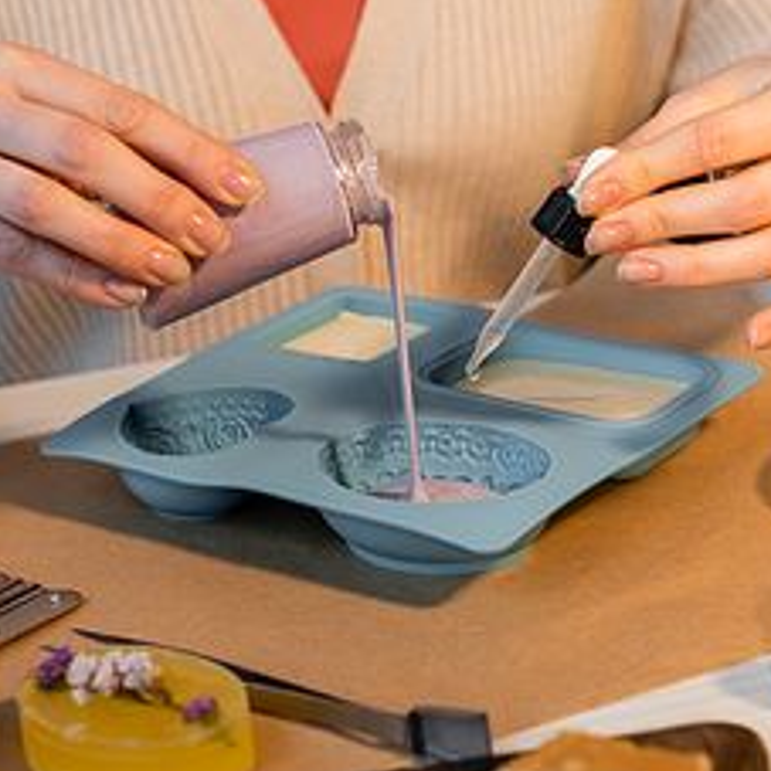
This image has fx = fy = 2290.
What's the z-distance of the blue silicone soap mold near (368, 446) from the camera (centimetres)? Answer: The range from the camera to the blue silicone soap mold near (368, 446) is 81.3 cm.
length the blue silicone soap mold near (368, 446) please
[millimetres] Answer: The true length of the blue silicone soap mold near (368, 446), not its pixel size, is 252 mm.
